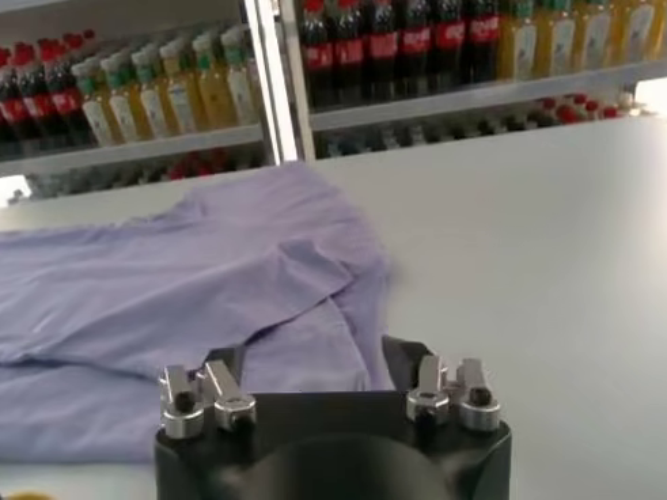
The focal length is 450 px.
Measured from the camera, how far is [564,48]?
3.200 ft

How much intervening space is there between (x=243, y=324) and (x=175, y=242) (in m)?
0.17

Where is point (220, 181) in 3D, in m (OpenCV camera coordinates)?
(-0.143, -0.086, 0.562)

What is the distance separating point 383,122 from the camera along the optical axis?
122.9 cm

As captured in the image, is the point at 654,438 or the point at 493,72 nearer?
the point at 654,438

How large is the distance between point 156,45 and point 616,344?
1.12 m

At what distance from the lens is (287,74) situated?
3.156 feet

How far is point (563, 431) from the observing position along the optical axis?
22.2cm

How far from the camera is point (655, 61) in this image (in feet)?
3.19

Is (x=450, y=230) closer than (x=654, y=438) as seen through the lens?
No

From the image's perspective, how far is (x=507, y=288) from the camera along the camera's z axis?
0.32 metres

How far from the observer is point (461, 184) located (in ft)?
1.52

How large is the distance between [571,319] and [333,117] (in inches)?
32.89

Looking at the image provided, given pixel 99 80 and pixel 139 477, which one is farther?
pixel 99 80

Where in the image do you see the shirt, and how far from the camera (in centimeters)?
(110, 299), 36.0 centimeters

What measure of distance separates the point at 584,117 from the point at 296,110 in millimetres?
692

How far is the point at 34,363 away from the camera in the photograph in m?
0.31

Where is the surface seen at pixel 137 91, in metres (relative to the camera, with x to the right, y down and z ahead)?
(-0.462, -0.373, 1.035)
